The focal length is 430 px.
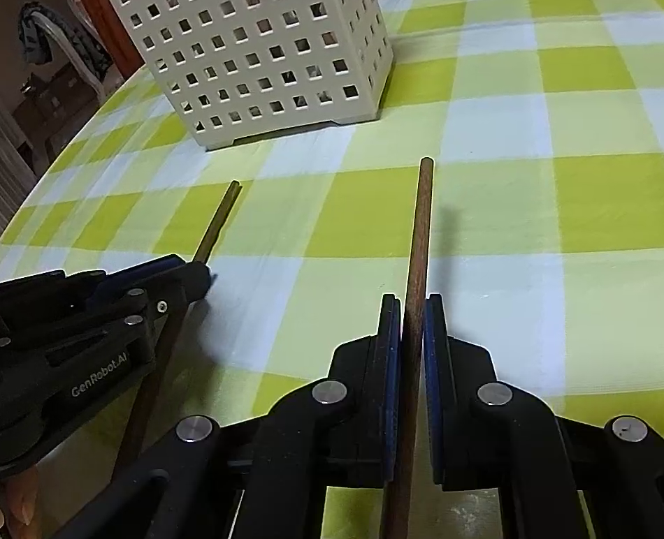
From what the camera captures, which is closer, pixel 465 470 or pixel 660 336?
pixel 465 470

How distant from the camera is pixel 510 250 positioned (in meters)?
0.162

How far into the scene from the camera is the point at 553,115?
0.197m

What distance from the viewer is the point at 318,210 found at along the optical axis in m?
0.220

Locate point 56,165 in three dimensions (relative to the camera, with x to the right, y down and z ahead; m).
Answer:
(-0.374, -0.119, 0.480)

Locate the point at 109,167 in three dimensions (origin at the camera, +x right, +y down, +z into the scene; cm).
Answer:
(-22.5, -9.1, 38.1)

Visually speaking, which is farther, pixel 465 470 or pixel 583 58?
pixel 583 58

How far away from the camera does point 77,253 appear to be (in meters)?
0.302

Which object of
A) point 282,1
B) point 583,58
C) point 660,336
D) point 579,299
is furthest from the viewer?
point 583,58

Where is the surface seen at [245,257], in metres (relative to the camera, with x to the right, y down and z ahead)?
(-0.045, -0.005, 0.220)

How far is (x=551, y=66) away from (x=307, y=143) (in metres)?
0.164

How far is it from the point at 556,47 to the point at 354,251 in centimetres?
19.9

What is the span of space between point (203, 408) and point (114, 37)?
1.208m

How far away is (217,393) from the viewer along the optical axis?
177 millimetres

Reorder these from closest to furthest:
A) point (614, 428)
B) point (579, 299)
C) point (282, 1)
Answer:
point (614, 428), point (579, 299), point (282, 1)

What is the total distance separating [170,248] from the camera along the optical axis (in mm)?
253

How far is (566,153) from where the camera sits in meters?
0.179

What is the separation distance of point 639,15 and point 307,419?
0.352m

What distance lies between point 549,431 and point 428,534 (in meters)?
0.073

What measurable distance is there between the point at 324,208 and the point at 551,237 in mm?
113

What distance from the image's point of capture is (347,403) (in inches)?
3.18

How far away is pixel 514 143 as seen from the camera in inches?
7.70
